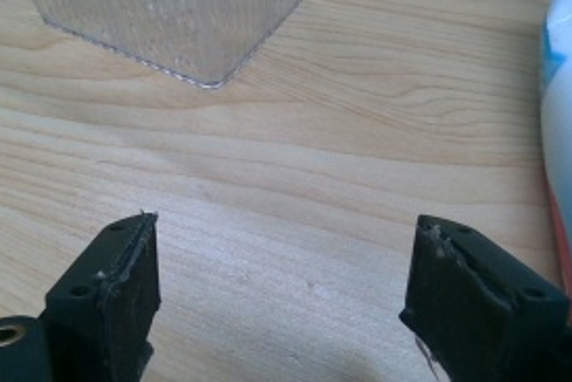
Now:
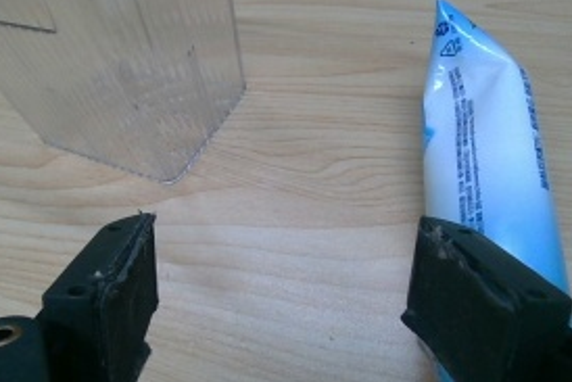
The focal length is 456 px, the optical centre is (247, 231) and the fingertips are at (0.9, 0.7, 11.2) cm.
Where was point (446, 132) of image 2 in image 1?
out of view
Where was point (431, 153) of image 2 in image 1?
[561, 81]
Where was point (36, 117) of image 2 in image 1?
out of view
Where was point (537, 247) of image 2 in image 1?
out of view
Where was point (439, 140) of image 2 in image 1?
out of view
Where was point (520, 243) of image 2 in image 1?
out of view
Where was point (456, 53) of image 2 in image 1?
out of view
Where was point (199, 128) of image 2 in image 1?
[248, 31]
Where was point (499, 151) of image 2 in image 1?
out of view
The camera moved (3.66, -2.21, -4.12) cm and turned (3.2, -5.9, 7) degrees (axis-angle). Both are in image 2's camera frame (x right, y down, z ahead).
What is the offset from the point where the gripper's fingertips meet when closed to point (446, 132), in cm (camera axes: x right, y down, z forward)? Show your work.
In image 1: out of view, so can't triangulate
Depth by eye ~ 17.3 cm
Right of the camera = (x - centre x) * depth / focal length = (446 - 247) * 17.3 / 456 = 7.5 cm
Down from the camera = (y - centre y) * depth / focal length = (132 - 231) * 17.3 / 456 = -3.8 cm
From the fingertips = (right, down, depth) - fingertips = (7.5, -3.8, 17.3) - (0.9, 0.7, 11.2) = (6.6, -4.5, 6.1) cm
Is that point where the fingertips would close? no
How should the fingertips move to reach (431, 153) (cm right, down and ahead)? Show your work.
In image 1: (561, 81)
Lens distortion: small
Corrected for the turn = (561, 81) rotated by (-3.2, 5.9, -7) degrees = (607, 56)
Parallax in x = 607 - 431 = 176 px
Pixels from centre = 607 - 247 = 360 px
Depth = (focal length * move right - pixels from centre * move ahead) / parallax = (456 * 3.66 - 360 * (-4.12)) / 176 = (1668.96 - (-1483.2)) / 176 = 3152.16 / 176 = 17.9 cm
Right of the camera = (x - centre x) * depth / focal length = (431 - 247) * 17.9 / 456 = 7.2 cm
Down from the camera = (y - centre y) * depth / focal length = (153 - 231) * 17.9 / 456 = -3.1 cm
From the fingertips = (right, down, depth) - fingertips = (7.2, -3.1, 17.9) - (0.9, 0.7, 11.2) = (6.3, -3.8, 6.7) cm
Is that point where the fingertips would close? no
